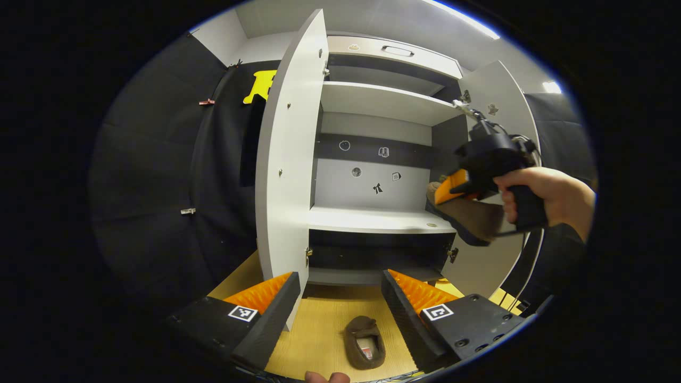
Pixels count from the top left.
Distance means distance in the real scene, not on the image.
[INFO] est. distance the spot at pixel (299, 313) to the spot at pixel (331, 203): 50 cm
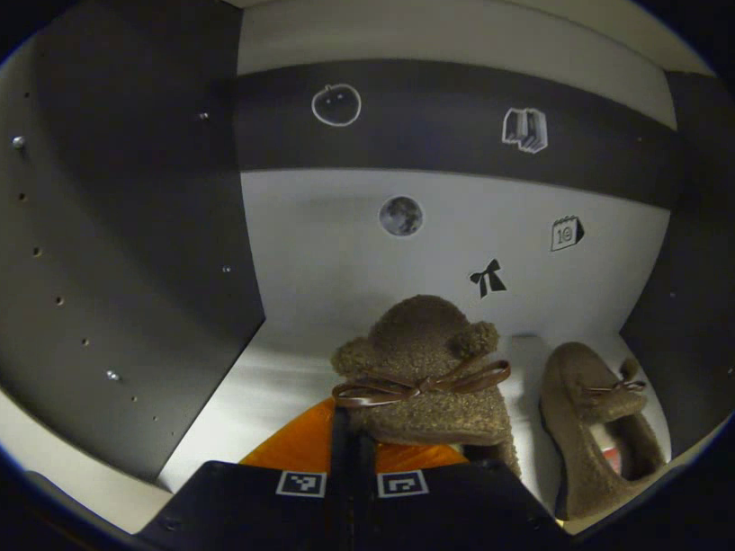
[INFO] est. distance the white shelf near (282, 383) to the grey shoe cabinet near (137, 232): 20 cm
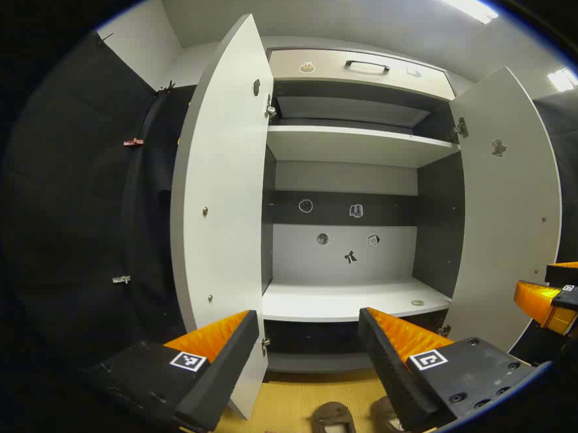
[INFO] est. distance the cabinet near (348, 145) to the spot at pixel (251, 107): 30 cm
